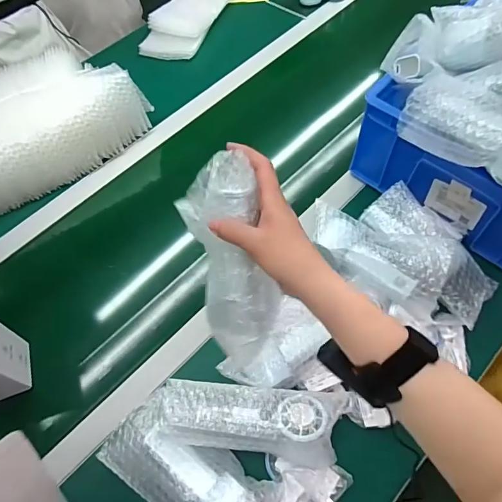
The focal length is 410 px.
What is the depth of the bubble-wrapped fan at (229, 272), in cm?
37.5
